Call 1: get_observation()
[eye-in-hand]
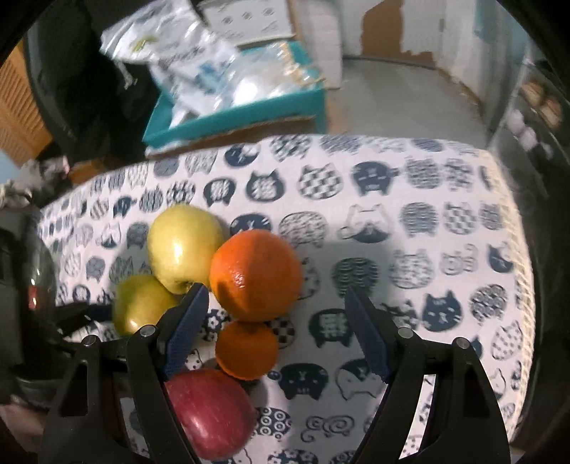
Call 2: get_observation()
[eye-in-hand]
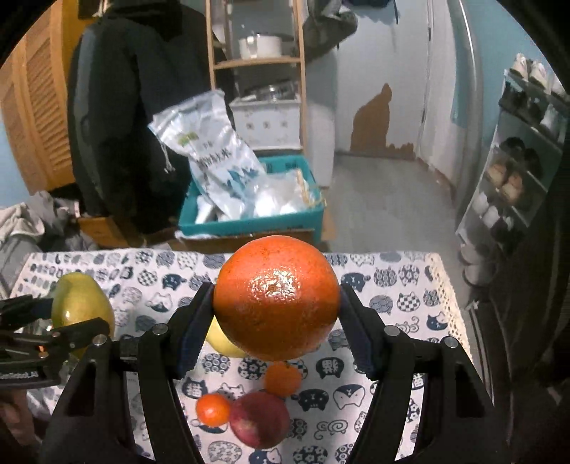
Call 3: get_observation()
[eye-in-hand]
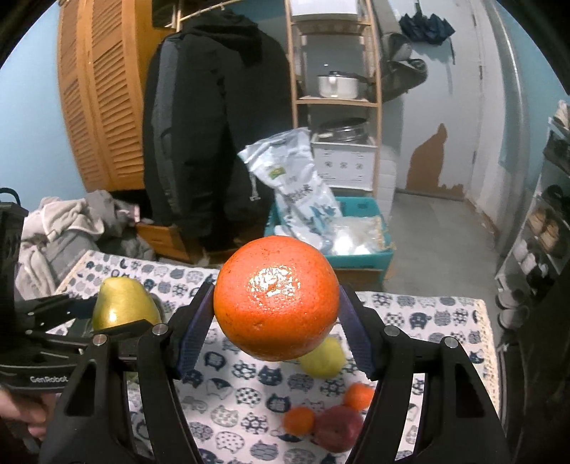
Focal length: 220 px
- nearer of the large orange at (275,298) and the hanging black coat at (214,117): the large orange
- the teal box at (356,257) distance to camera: 51.6 centimetres
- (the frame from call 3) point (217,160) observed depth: 59.5 centimetres
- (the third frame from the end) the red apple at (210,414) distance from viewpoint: 9.4 centimetres
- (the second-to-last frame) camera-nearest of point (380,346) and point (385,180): point (380,346)
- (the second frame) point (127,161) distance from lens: 50.2 centimetres
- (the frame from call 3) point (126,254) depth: 88.8 centimetres
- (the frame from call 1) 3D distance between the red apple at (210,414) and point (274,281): 9.8 centimetres
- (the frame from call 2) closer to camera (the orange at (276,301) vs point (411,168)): the orange at (276,301)
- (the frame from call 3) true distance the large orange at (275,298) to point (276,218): 61.9 centimetres
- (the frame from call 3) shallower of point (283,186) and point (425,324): point (425,324)
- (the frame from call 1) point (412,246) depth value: 16.8 centimetres
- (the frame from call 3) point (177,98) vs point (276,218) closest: point (177,98)
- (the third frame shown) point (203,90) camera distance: 50.2 centimetres
